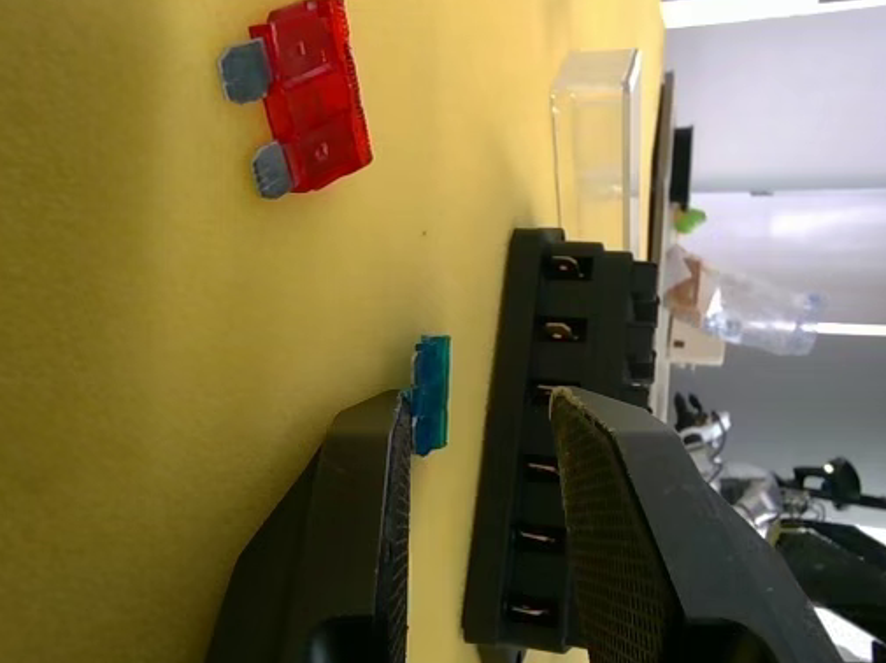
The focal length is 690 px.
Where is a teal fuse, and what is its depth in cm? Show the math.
Location: (432, 395)
Endpoints: (423, 455), (428, 336)
Size in the image = √((428 − 423)² + (455 − 336)²) = 119 px
Real size ≈ 1.9 cm
Depth = focal length × real size ÷ size in the image = 690 × 1.9 ÷ 119 = 11.0 cm
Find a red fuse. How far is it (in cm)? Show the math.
Location: (307, 95)
Endpoints: (276, 9), (312, 189)
Size in the image = √((312 − 276)² + (189 − 9)²) = 184 px
Real size ≈ 1.9 cm
Depth = focal length × real size ÷ size in the image = 690 × 1.9 ÷ 184 = 7.1 cm
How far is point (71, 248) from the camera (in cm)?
5.6
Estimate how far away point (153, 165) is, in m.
0.062
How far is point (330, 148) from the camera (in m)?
0.079
